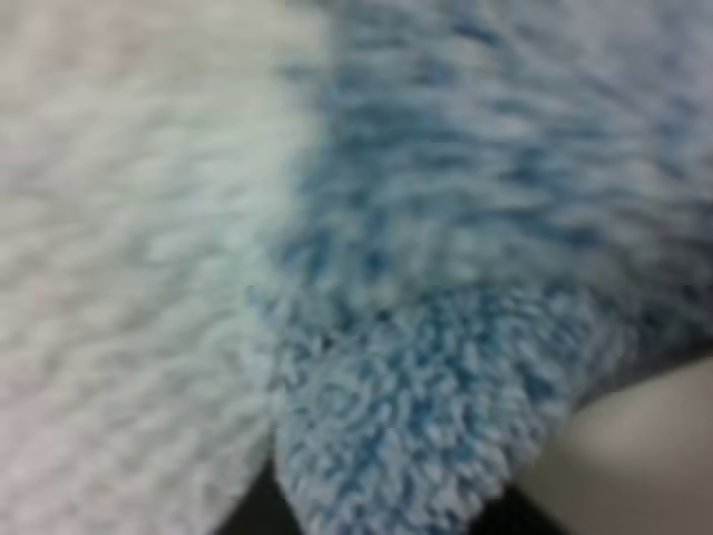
How far into the scene is the spot at (x=32, y=105), counting from the camera? (in metres) Just the number.
=> 0.098
Depth of the spot at (x=702, y=447) from the viewer? (in metres) Just the number.
=> 0.095
What's the range from the camera to the spot at (x=80, y=496)? (in metres) Just the number.
=> 0.094
